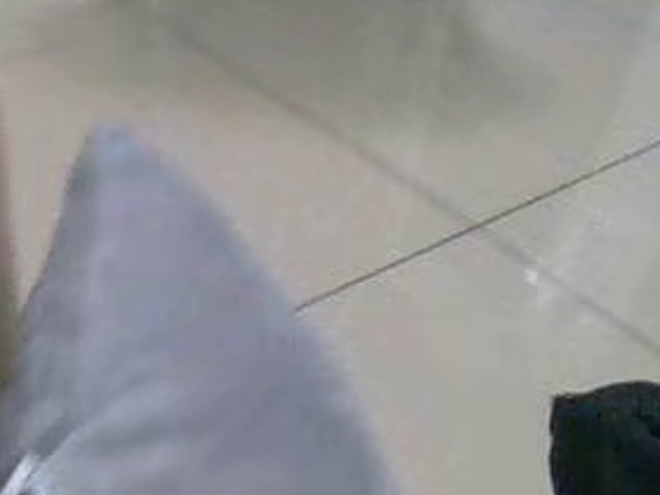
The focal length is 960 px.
Input: Is it pixel column 177, row 298 or pixel column 590, row 441 that's farther from the camera?
Output: Pixel column 177, row 298 is further away.
Input: What's the z-distance of pixel column 524, row 260 from the camera? In mm, please.
Output: Roughly 955 mm.
Input: Let me check the distance from pixel column 604, row 194 to pixel column 503, row 302. In mm, please.
Output: Estimated: 224 mm.
Input: State how much farther from the camera pixel column 604, row 194 is than pixel column 90, row 342. In mm, please.
Output: Pixel column 604, row 194 is 793 mm farther back.
Input: How far off is pixel column 359, row 251 from whoever took this picture? In mm, please.
Output: The camera is 930 mm from pixel column 359, row 251.
